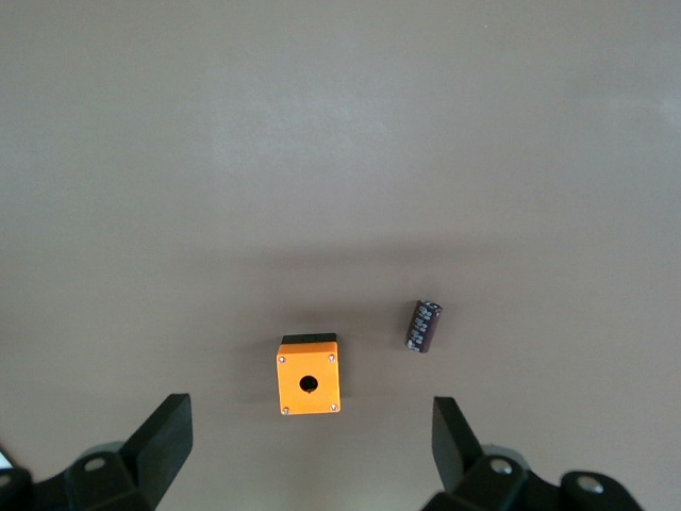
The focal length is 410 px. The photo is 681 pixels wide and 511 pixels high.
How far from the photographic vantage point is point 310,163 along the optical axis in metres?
0.501

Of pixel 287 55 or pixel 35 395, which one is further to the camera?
pixel 35 395

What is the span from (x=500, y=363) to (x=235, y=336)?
1.175 feet

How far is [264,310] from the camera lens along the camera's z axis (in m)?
0.534

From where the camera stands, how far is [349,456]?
1.897ft

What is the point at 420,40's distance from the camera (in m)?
0.478

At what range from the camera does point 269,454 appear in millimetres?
574

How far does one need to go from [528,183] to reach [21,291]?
0.655m

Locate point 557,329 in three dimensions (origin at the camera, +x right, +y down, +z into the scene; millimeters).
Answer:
(288, 98, 552)

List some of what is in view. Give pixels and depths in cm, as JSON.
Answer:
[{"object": "small dark cylinder", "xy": [425, 325], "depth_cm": 52.4}, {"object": "orange cube", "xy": [309, 376], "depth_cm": 50.5}]

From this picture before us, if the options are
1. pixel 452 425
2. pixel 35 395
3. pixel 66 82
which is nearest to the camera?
pixel 452 425

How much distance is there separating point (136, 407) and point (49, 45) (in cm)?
45.7

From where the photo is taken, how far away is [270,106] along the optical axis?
48.7 centimetres

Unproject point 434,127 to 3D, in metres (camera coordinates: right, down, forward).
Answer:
(0.111, -0.157, 0.497)

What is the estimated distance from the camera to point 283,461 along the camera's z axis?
577 mm

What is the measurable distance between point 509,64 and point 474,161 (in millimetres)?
119

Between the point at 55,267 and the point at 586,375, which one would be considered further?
the point at 586,375

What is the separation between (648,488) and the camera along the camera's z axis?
0.604 m
